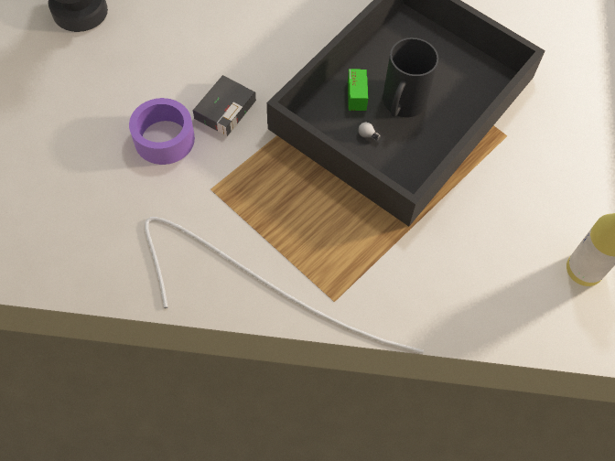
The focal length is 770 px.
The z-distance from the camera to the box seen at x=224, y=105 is 1.32 meters.
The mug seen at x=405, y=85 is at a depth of 1.27 meters.
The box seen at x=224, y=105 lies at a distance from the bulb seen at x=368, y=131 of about 0.25 meters.
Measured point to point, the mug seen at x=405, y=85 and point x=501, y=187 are 0.24 meters apart.
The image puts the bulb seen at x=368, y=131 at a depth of 1.30 meters.
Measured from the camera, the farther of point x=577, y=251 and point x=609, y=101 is point x=609, y=101.
